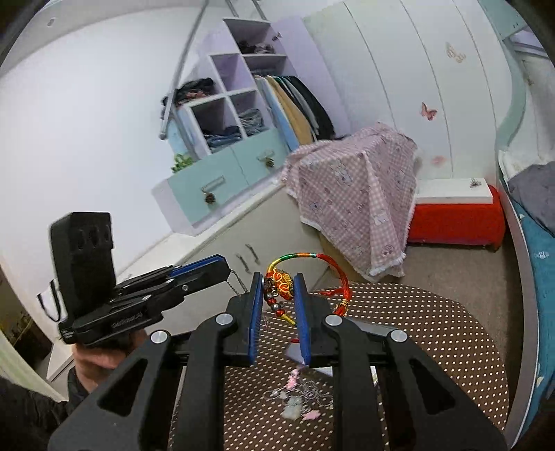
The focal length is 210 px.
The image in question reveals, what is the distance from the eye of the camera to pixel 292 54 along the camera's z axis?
4.061 ft

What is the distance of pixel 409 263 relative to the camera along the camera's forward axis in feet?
3.978

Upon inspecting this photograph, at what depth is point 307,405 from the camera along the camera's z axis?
0.235 meters

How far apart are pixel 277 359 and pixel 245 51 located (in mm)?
1626

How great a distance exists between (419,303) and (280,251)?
2.802ft

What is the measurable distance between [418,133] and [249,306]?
1.602 meters

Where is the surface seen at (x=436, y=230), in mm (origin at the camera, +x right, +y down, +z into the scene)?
(1037, 28, 1107)

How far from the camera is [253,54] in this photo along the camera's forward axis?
1064 mm

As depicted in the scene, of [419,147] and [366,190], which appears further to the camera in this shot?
[419,147]

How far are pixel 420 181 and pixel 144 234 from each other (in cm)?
186.5

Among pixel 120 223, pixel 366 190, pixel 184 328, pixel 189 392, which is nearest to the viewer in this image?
pixel 189 392

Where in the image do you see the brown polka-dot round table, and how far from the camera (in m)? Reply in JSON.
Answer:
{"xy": [434, 333], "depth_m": 0.240}

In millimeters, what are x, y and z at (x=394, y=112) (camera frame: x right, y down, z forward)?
(821, -791, 1168)

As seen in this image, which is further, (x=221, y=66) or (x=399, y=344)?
(x=221, y=66)

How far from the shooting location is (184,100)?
2.845 feet

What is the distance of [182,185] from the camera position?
85.4 centimetres

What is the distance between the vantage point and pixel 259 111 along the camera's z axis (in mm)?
1179

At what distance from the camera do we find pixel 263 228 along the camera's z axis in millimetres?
1042
